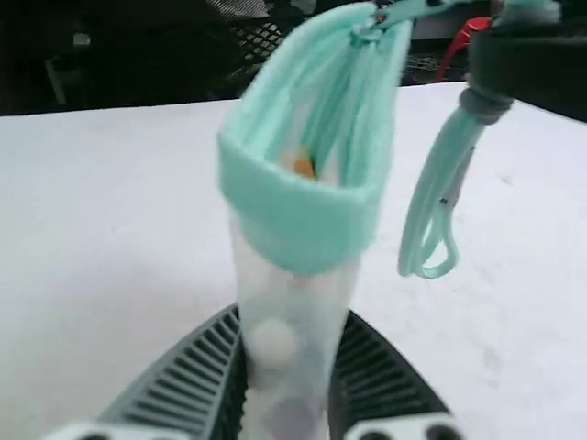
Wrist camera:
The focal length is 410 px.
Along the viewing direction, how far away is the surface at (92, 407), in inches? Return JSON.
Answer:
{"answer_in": 9.4}
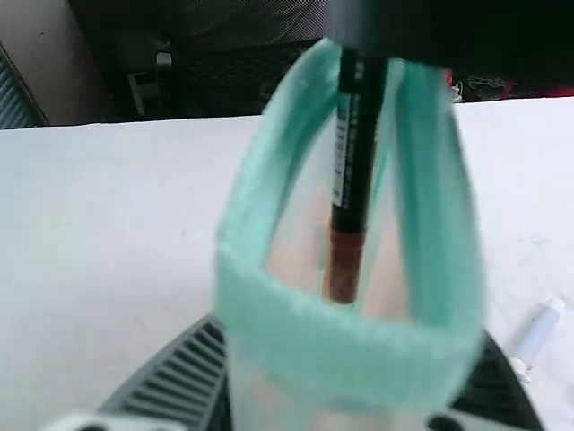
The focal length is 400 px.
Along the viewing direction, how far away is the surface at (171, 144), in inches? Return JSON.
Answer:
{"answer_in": 17.4}
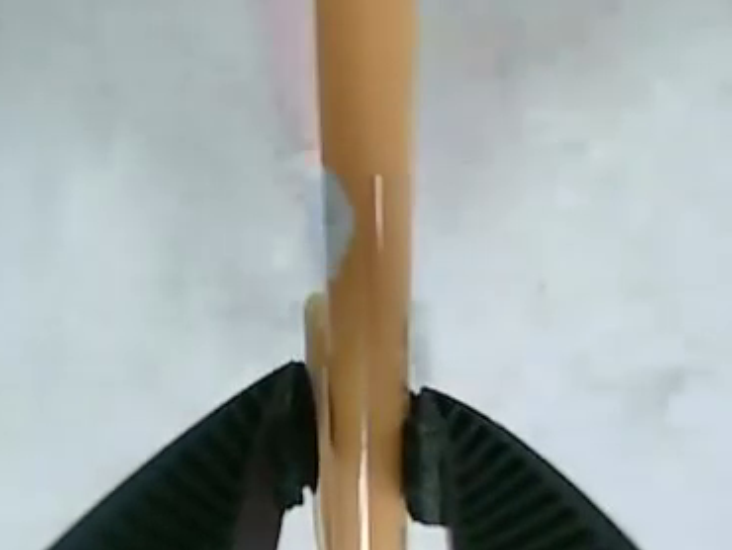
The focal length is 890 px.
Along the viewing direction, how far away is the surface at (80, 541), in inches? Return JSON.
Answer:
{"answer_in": 3.7}
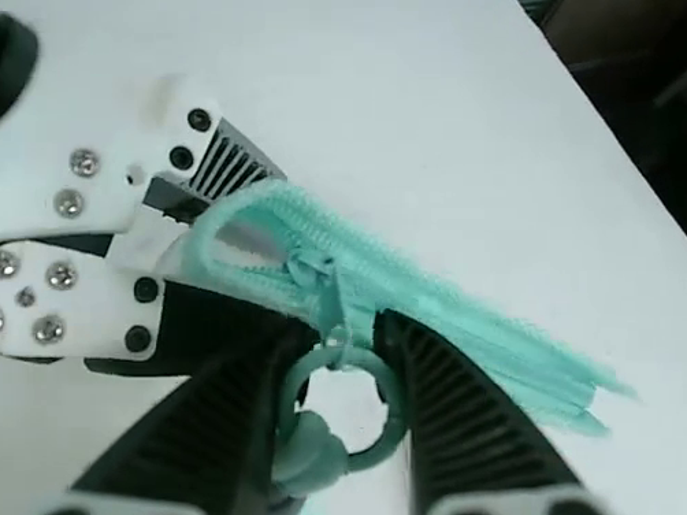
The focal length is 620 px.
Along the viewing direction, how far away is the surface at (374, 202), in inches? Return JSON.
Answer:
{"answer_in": 15.9}
